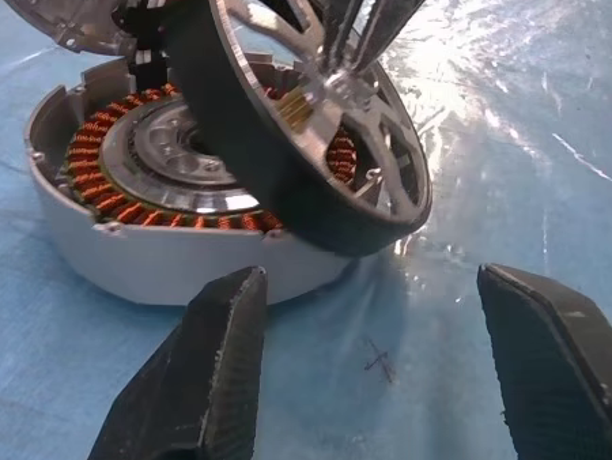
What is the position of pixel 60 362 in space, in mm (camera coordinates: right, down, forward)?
(-57, 31, 123)

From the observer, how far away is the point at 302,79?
0.399 feet

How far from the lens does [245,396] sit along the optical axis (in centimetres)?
9.0

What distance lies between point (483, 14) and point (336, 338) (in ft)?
0.845

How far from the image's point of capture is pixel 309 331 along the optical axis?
0.135 m

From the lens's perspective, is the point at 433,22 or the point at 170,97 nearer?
the point at 170,97

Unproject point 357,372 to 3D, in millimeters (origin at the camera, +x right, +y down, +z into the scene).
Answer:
(13, 34, 127)

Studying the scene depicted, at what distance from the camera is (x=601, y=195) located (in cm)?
18.7

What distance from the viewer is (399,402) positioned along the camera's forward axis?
0.122 metres

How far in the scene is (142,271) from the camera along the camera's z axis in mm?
119

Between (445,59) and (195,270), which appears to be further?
(445,59)

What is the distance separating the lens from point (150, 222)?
0.375 ft

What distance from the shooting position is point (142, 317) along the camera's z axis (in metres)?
0.135

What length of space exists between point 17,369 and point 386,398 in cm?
8.5

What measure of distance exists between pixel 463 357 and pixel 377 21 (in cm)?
8.3

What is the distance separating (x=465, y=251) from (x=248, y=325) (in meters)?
0.088

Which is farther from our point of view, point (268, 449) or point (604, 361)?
point (268, 449)

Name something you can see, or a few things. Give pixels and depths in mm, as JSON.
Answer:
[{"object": "motor housing", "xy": [157, 244], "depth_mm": 114}]
